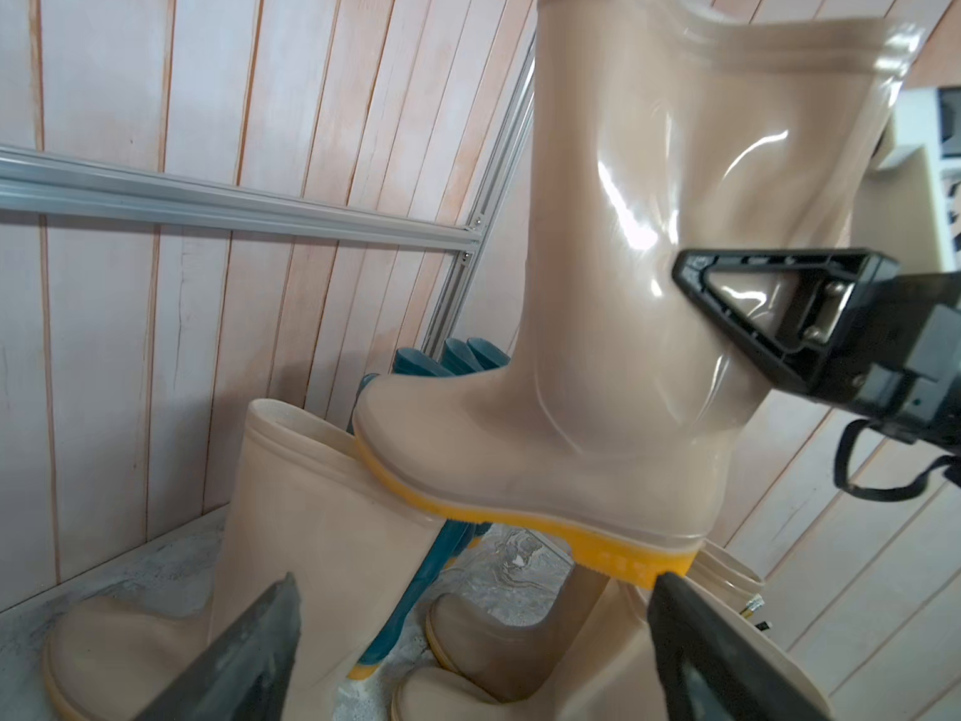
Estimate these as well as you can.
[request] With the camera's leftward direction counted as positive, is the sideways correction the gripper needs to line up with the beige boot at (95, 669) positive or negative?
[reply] Positive
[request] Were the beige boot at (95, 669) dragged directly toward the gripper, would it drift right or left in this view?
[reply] Right
